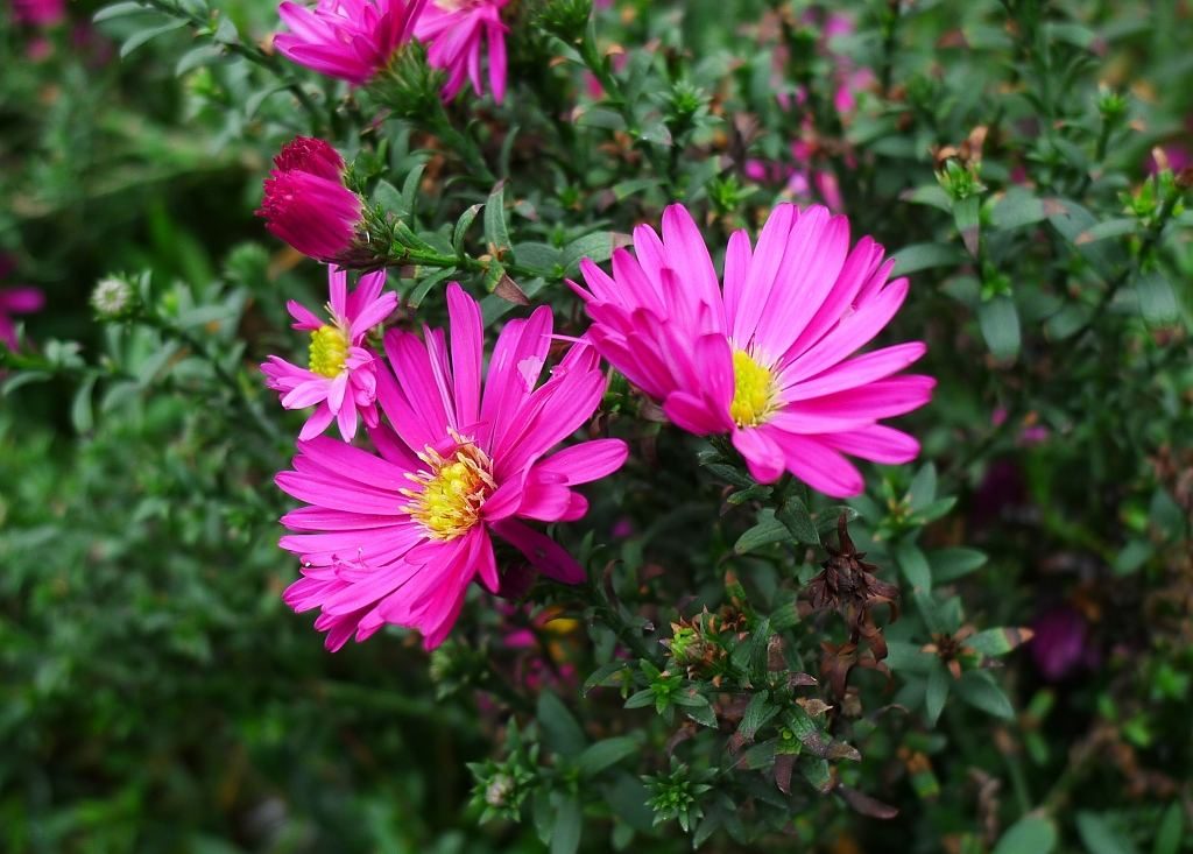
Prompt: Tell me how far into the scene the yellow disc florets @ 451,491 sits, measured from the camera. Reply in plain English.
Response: Around 16.4 cm.

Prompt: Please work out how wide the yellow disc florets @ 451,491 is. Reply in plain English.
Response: I'd say 1.0 cm.

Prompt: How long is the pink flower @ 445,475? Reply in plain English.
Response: I'd guess 3.8 cm.

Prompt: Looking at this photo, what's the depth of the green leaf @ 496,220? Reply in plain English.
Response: The camera is 16.7 cm from the green leaf @ 496,220.

